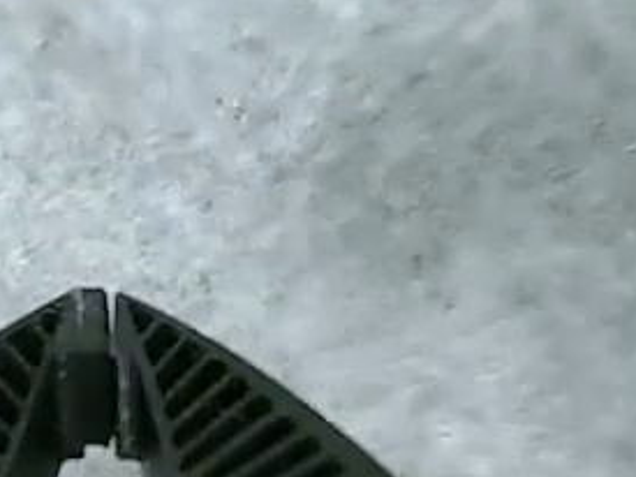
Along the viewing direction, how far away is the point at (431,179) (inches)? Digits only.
7

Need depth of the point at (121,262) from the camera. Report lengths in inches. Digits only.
7

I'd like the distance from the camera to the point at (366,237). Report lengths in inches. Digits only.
7

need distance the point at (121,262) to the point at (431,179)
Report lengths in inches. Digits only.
2

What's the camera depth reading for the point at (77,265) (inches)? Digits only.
7

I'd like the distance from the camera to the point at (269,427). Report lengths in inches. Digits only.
4

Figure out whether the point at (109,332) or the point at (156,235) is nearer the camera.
point at (109,332)

